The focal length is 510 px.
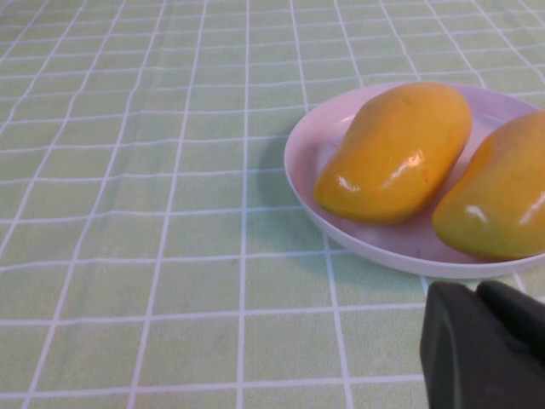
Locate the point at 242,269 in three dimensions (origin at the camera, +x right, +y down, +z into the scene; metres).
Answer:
(-0.015, 0.033, 0.290)

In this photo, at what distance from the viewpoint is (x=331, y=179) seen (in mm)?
283

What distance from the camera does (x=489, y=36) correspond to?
19.50 inches

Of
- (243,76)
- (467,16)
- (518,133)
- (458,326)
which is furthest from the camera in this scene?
(467,16)

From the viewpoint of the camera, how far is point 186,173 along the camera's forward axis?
1.178 feet

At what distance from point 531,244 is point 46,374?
24.1 cm

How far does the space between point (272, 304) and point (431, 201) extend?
10.7 cm

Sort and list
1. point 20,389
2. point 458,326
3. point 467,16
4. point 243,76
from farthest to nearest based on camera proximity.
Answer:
point 467,16 > point 243,76 > point 20,389 > point 458,326

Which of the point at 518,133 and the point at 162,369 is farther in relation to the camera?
the point at 518,133

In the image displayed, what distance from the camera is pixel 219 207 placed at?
0.331m

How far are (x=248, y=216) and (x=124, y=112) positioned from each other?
0.550 ft

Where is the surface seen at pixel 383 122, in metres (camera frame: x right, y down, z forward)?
(0.065, -0.050, 0.291)

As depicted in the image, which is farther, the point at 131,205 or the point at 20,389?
the point at 131,205

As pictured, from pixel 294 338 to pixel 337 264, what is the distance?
0.054m

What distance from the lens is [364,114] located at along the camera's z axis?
1.020 feet

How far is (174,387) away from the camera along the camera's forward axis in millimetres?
239

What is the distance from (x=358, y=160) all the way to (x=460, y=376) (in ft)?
0.696

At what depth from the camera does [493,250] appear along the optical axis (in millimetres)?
256

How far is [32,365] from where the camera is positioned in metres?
0.251

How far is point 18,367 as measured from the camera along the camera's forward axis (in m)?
0.251

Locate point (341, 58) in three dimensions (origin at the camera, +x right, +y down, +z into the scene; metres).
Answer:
(0.067, -0.142, 0.477)

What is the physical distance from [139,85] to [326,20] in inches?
8.47

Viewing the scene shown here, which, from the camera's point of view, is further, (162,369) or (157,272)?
(157,272)
